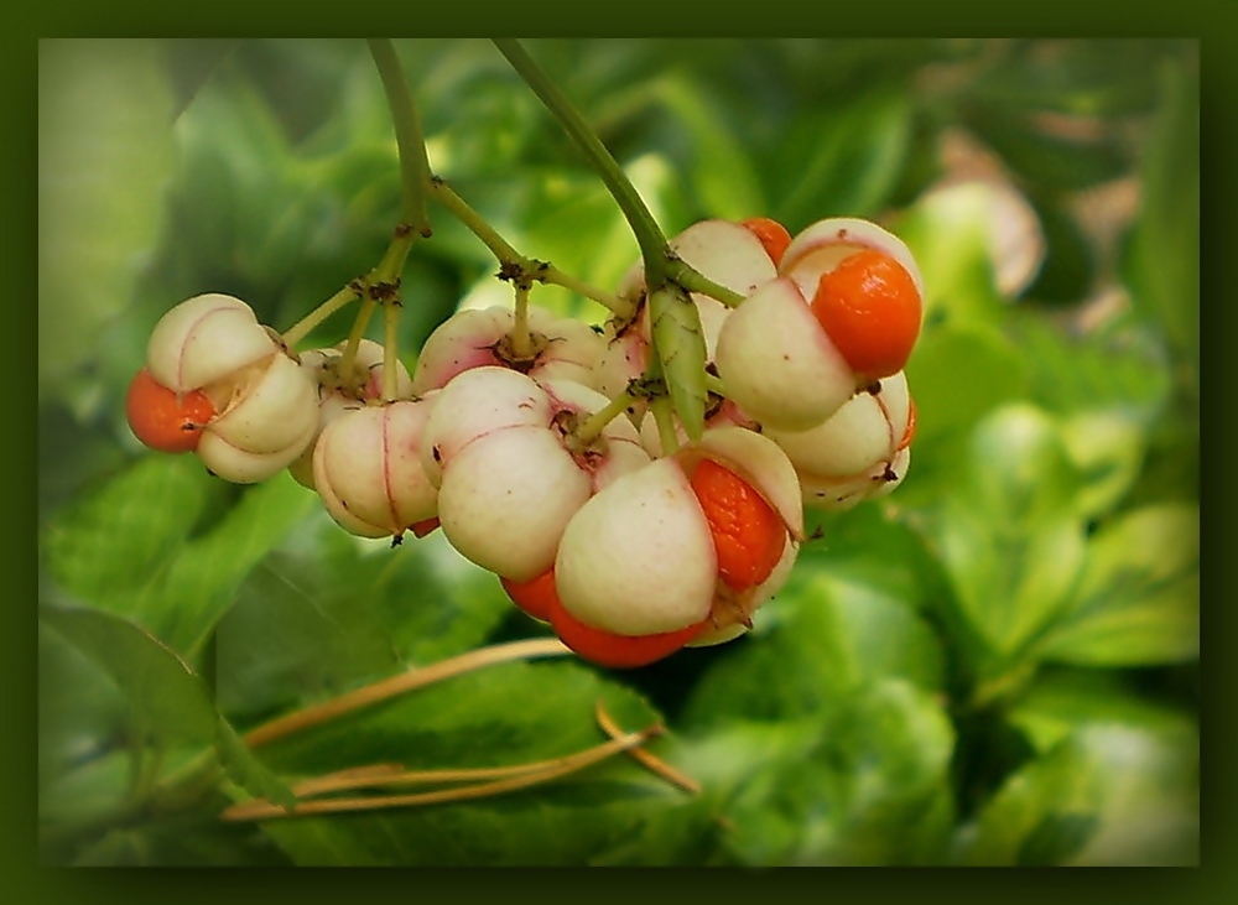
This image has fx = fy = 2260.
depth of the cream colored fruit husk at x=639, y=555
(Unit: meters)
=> I'd say 0.091 m.
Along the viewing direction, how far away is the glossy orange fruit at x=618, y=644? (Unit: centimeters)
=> About 9.5 cm.
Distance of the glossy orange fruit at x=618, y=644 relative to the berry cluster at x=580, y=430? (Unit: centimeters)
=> 0.9 cm or so.
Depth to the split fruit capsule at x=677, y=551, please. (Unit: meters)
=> 0.092 m, roughly.
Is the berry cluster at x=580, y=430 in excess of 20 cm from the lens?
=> Nope
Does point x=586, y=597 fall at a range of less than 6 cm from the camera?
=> Nope
